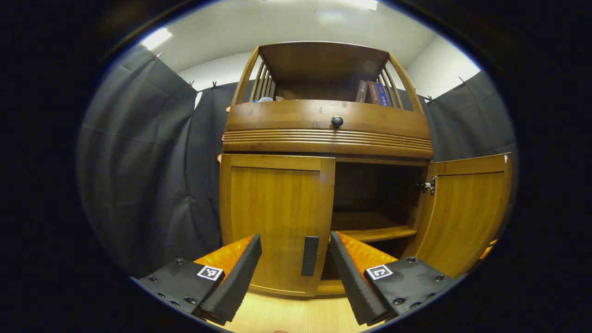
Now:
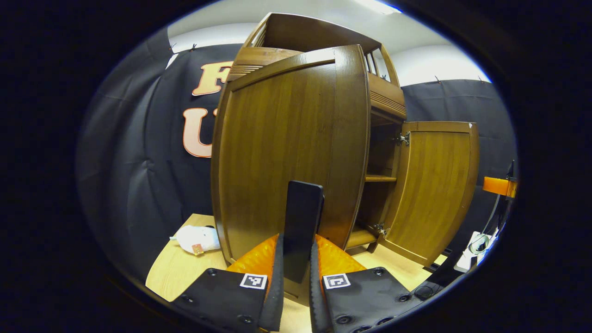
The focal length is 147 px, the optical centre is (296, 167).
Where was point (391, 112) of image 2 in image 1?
[409, 155]
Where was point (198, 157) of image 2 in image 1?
hidden
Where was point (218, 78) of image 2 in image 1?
hidden
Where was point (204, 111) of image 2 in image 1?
hidden
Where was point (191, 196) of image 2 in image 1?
hidden
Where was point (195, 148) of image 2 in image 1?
hidden
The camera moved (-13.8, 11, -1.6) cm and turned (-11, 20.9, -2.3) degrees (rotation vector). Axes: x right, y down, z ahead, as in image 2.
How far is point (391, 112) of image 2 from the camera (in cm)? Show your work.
Match in image 1: (409, 155)
Lens distortion: too large to triangulate
Depth ~ 37.1 cm
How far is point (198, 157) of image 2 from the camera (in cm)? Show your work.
Match in image 1: hidden, so can't triangulate
Depth ~ 73.1 cm
